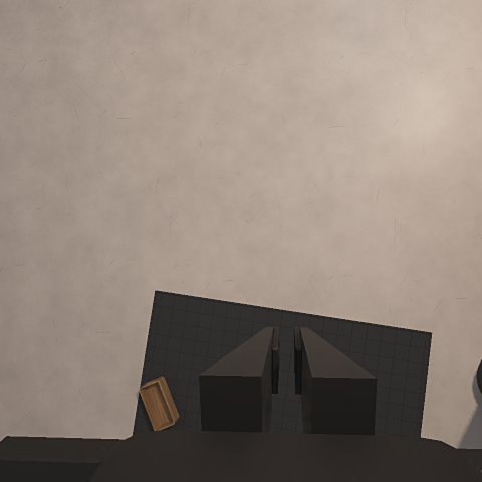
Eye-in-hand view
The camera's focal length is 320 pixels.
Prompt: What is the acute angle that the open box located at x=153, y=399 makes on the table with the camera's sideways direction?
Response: roughly 67°

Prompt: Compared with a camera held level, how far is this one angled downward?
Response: roughly 79°

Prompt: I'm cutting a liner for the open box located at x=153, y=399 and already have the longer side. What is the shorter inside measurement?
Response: roughly 29 mm

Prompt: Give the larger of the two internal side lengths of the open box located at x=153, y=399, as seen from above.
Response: roughly 63 mm

